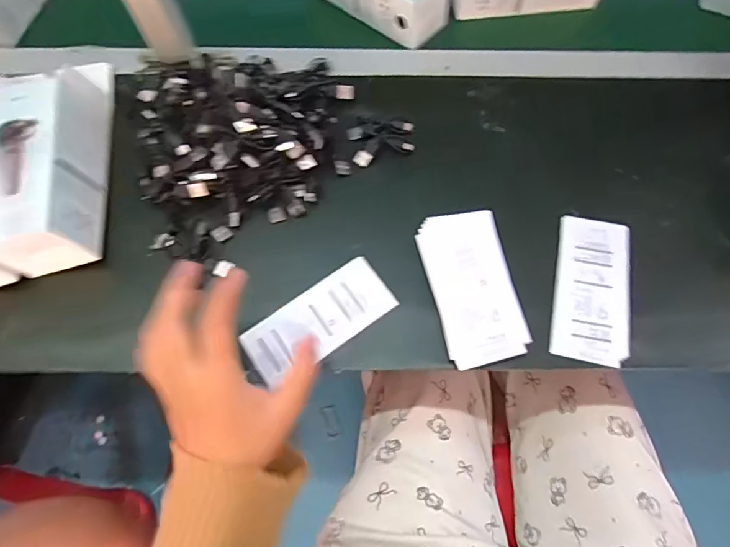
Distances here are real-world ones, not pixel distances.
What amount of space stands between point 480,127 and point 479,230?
129 mm

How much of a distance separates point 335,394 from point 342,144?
28.14 inches

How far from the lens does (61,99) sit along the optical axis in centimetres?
44.4

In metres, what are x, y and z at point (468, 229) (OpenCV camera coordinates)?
(0.091, -0.039, 0.417)

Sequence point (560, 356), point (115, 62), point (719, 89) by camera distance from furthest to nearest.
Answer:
point (115, 62) → point (719, 89) → point (560, 356)

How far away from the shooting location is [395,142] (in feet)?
1.502

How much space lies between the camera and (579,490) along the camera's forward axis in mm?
471

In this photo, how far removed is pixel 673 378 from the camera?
0.995 m

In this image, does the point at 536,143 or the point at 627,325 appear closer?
the point at 627,325

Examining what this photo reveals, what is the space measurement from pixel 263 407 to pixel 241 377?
0.087 feet

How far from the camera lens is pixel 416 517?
0.455 metres

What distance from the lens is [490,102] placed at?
0.475 meters

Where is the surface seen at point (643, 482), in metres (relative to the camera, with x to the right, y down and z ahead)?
(0.269, 0.200, 0.457)

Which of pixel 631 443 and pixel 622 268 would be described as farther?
pixel 631 443

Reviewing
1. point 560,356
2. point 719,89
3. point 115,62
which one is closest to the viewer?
point 560,356

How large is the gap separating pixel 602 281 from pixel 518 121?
0.179 m

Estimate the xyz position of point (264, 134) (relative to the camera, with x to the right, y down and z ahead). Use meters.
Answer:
(-0.082, -0.117, 0.410)

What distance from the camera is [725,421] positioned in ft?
3.129

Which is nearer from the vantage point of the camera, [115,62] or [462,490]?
[462,490]

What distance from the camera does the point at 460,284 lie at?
0.400 metres

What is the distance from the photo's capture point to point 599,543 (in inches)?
17.72

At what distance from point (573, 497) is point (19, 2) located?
0.789 meters

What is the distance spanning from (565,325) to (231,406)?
0.263 metres
